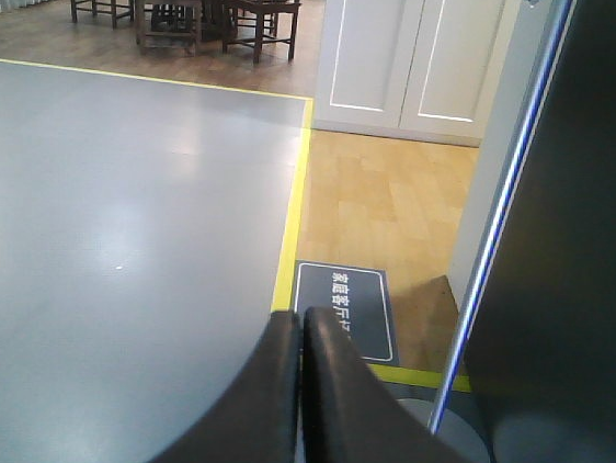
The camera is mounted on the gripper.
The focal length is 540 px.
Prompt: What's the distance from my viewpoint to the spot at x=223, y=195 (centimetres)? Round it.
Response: I'd estimate 219 cm.

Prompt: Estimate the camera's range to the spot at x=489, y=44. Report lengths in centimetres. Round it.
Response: Around 278 cm.

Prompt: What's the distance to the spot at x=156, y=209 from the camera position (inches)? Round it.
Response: Estimated at 81 in.

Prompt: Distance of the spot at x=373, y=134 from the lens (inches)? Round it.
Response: 118 in.

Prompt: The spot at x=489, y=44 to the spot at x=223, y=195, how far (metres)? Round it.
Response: Around 1.63 m.

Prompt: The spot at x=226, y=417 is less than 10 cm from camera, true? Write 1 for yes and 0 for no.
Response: 1

